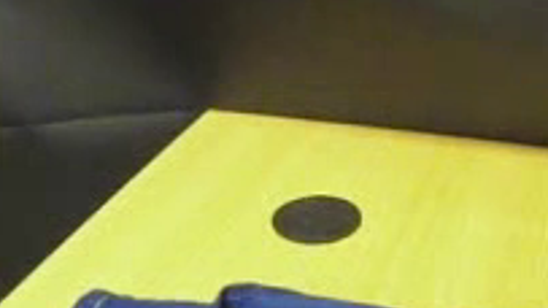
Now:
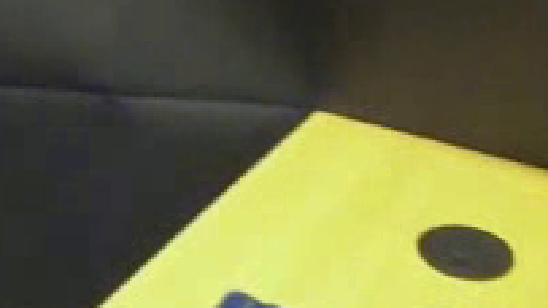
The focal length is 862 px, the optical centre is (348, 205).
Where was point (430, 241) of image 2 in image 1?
[284, 215]
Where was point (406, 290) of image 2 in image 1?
[251, 263]
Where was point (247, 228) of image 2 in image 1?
[121, 229]
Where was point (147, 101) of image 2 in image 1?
[59, 125]
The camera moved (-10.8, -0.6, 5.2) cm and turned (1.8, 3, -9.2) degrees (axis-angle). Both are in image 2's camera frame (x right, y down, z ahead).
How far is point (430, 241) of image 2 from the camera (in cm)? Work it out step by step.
Match in image 1: (284, 215)
Lens distortion: small
With the camera's turn undone = (284, 215) rotated by (-1.8, -3, 9.2) degrees = (236, 228)
Parallax in x = 236 - 430 = -194 px
Pixels from centre = 236 - 348 = -112 px
Depth = (focal length * move right - pixels from centre * move ahead) / parallax = (862 * (-10.8) - (-112) * 5.2) / (-194) = (-9309.6 - (-582.4)) / (-194) = -8727.2 / (-194) = 45.0 cm
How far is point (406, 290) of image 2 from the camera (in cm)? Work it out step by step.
Match in image 1: (251, 263)
Lens distortion: too large to triangulate
Depth by eye ≈ 40.7 cm
